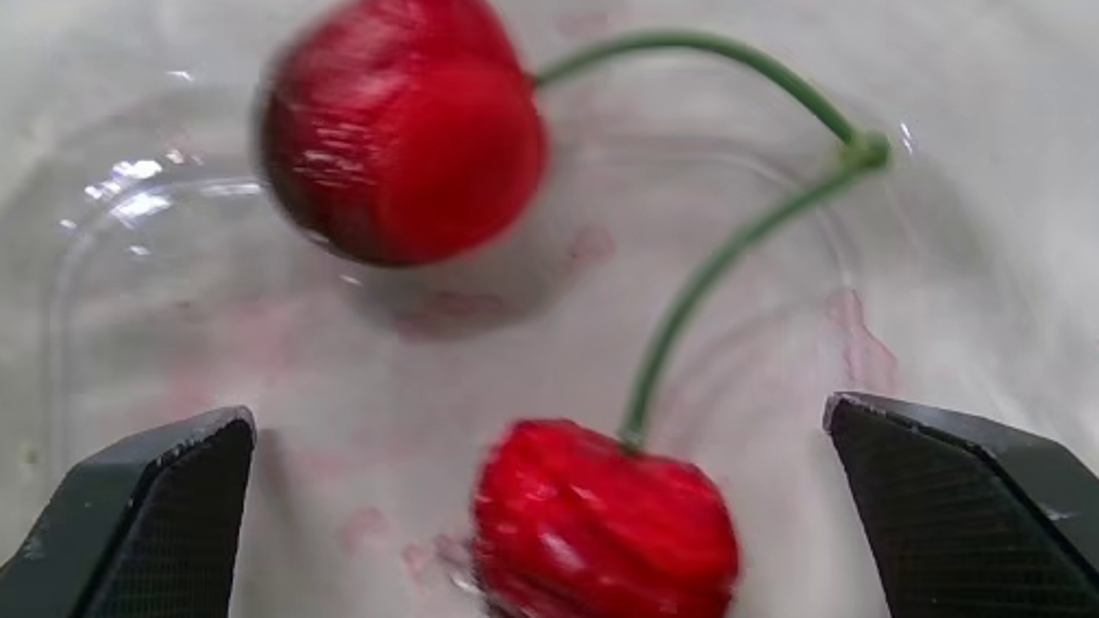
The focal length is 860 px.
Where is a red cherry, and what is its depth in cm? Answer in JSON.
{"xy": [403, 131], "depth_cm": 8.9}
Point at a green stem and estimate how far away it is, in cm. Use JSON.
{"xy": [862, 151], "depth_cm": 11.7}
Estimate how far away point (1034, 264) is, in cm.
11.7
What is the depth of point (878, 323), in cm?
11.5
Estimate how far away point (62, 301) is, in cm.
11.1
